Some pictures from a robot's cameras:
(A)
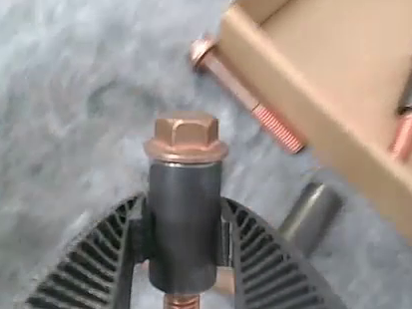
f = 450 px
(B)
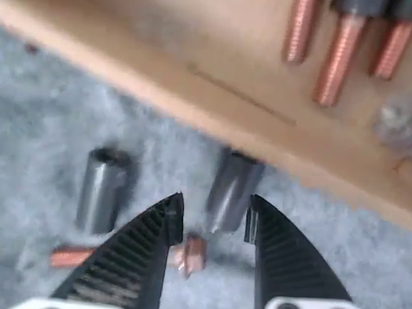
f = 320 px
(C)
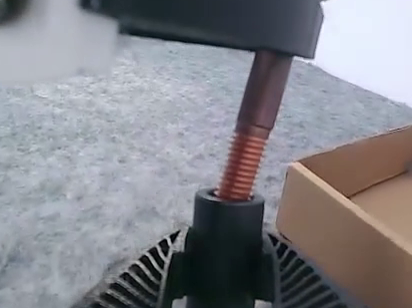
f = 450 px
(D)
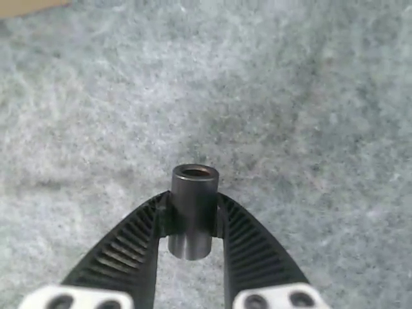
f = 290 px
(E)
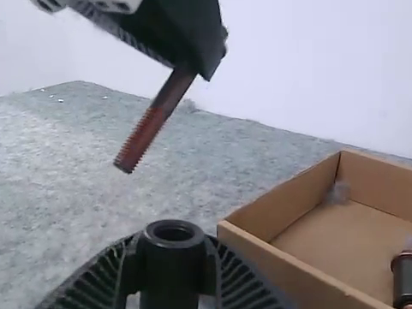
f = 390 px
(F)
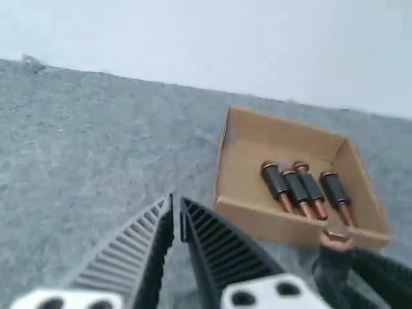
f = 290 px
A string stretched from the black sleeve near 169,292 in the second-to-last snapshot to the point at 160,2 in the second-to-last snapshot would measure 89 mm.
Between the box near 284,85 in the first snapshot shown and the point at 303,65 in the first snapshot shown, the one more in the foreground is the box near 284,85 in the first snapshot shown.
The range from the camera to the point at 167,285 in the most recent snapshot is 220 mm.
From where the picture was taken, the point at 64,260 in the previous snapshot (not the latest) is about 242 mm away.
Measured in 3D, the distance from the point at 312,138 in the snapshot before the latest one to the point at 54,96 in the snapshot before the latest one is 427 mm.
